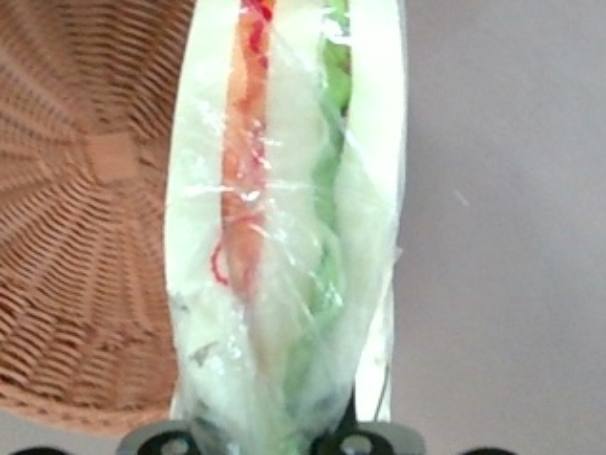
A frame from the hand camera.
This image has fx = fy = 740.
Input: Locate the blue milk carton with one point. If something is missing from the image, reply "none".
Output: none
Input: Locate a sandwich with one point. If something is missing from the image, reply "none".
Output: (287, 234)
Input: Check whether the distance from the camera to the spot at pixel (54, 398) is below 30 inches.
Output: yes
